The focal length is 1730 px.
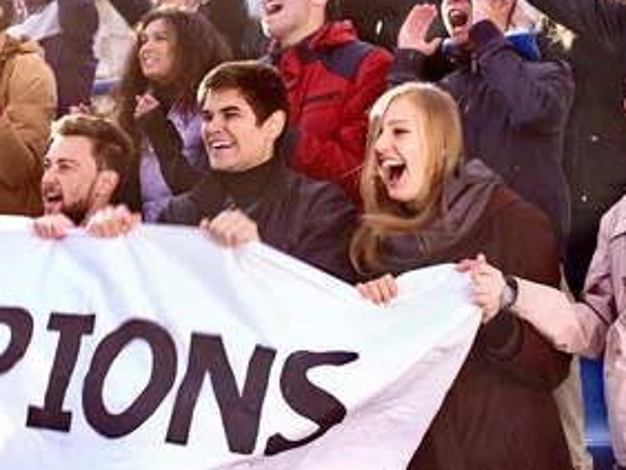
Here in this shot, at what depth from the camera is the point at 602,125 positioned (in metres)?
6.00

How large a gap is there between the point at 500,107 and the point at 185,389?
1.41 m

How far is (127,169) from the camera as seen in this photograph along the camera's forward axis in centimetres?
570

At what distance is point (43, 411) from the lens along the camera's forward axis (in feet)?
17.2

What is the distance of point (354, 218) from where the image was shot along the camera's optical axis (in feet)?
17.1

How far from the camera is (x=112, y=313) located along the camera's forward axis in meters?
5.31

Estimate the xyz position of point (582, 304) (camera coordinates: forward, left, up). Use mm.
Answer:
(4790, -736, -191)

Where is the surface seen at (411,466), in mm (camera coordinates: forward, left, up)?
(4944, -279, -657)

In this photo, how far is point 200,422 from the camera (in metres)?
5.02

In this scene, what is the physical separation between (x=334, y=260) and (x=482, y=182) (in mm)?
538

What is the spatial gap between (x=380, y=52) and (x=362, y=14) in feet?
3.55

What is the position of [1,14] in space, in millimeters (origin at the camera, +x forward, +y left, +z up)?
(6834, 1243, 881)

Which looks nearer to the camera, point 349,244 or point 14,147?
point 349,244

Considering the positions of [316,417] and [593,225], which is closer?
[316,417]

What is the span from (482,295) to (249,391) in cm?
77

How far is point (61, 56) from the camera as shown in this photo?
7157 millimetres

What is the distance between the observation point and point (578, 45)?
5.97 metres

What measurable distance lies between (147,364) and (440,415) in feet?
2.96

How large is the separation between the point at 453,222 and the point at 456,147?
21cm

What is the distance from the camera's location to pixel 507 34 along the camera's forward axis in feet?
19.1

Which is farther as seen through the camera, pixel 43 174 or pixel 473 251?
pixel 43 174
